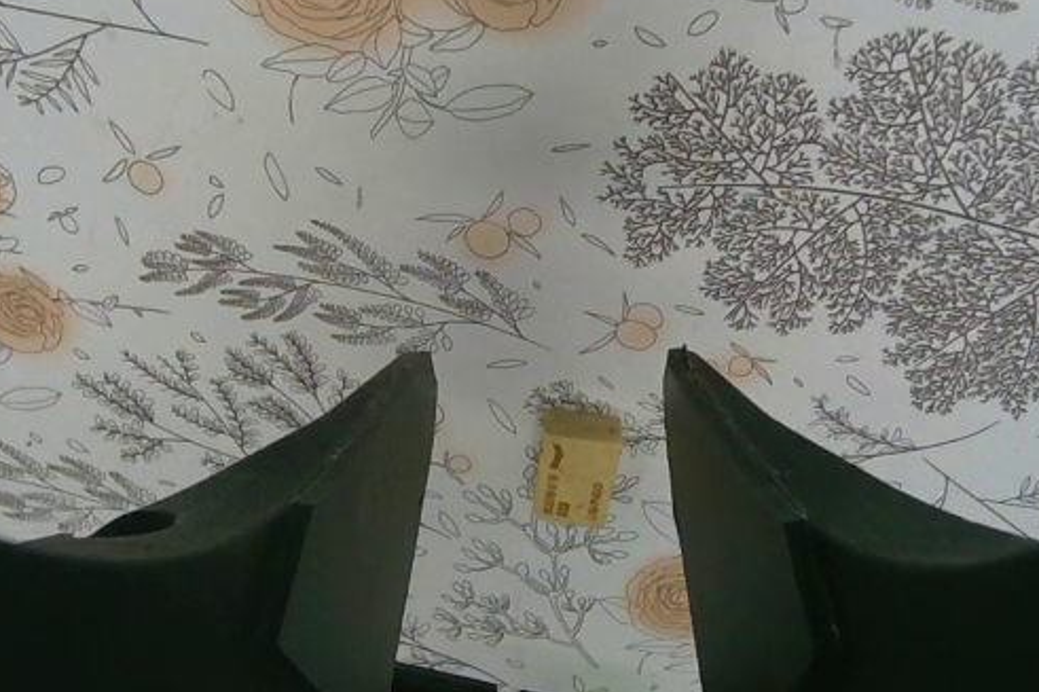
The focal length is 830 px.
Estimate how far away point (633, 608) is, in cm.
27.6
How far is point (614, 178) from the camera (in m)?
0.204
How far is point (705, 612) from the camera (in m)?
0.109
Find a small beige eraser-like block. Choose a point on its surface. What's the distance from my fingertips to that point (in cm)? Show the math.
Where the fingertips would meet: at (547, 368), depth ≈ 14.9 cm
Small beige eraser-like block: at (580, 443), depth ≈ 22.9 cm
Forward = object depth − fingertip depth = 22.9 − 14.9 = 8.0 cm
Right of the fingertips ≈ 0.8 cm
Down from the fingertips ≈ 3.1 cm
Distance = √(forward² + right² + down²) = √(8.0² + 0.8² + 3.1²) = 8.6 cm
